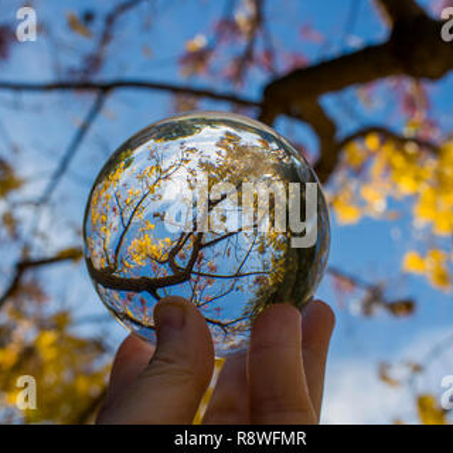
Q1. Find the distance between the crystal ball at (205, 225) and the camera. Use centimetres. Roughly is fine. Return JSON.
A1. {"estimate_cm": 15}

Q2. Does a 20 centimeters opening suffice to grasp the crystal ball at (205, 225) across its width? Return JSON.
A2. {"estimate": true}

